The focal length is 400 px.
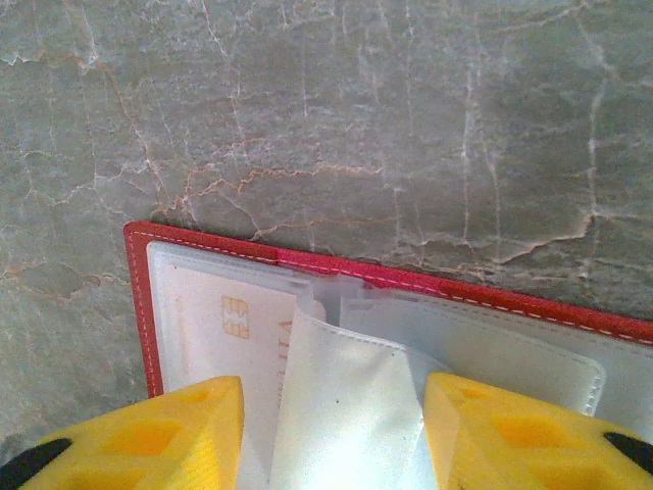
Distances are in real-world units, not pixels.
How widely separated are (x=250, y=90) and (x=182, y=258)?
0.055m

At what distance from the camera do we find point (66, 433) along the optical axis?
0.219 feet

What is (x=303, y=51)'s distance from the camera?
0.090 metres

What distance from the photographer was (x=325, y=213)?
0.098 metres

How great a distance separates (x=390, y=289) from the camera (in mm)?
92

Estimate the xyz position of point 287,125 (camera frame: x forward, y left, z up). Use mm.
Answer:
(97, 11, 28)

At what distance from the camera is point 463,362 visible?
88mm

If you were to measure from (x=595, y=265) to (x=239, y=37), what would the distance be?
0.093 metres

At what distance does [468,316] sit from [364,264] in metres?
0.026

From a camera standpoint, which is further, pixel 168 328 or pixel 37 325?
pixel 37 325

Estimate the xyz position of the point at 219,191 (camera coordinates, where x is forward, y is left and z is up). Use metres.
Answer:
(0.113, 0.031, 0.014)

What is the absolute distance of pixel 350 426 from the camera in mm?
100

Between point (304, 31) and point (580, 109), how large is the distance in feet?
0.191

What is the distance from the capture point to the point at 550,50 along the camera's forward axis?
0.069 meters

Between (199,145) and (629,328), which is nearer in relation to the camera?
(629,328)

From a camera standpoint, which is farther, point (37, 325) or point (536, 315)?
point (37, 325)

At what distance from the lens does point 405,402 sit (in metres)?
0.095

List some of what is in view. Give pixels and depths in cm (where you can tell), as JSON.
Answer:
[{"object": "gold chip", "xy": [235, 316], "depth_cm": 11.7}, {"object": "raised clear sleeve", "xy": [347, 398]}]
